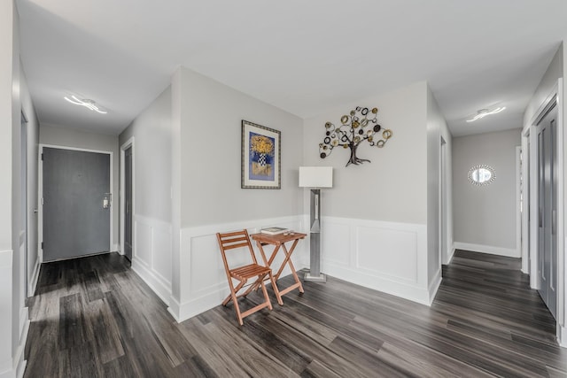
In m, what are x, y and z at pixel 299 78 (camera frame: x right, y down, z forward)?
(0.18, -1.22, 2.58)

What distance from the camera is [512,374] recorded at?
162 centimetres

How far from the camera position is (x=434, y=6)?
1.57 m

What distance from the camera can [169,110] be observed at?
2688 millimetres

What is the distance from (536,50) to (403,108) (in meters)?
1.10

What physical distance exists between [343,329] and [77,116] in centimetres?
475

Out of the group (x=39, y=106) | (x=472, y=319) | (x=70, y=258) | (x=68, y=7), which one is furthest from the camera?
(x=70, y=258)

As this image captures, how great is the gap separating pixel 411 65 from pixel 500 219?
4.19 m

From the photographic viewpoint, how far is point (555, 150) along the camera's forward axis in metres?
2.22

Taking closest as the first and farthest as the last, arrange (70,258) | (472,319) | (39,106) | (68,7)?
(68,7), (472,319), (39,106), (70,258)

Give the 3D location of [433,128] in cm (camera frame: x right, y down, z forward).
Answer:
(190, -76, 297)

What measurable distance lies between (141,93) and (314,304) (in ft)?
10.7

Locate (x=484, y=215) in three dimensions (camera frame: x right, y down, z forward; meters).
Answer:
(4.08, 0.54, 4.76)

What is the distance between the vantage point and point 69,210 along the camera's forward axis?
14.1 feet

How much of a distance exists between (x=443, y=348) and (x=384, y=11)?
259 cm

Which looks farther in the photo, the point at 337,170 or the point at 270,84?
the point at 337,170

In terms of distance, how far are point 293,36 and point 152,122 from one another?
2258 mm

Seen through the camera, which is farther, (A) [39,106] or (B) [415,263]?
(A) [39,106]

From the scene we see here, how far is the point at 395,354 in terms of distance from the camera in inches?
71.2

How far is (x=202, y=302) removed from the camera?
2436 millimetres

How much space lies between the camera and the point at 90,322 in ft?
7.28

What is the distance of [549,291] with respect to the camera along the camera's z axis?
97.3 inches

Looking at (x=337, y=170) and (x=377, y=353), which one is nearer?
(x=377, y=353)
